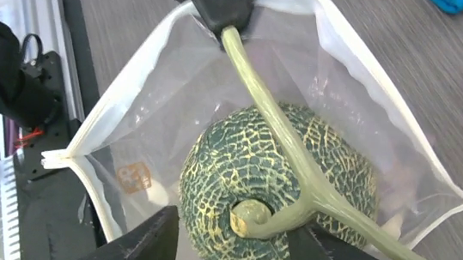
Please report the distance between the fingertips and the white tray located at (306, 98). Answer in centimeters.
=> There isn't a white tray in this view.
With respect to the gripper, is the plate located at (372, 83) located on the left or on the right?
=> The camera can't see the plate from here.
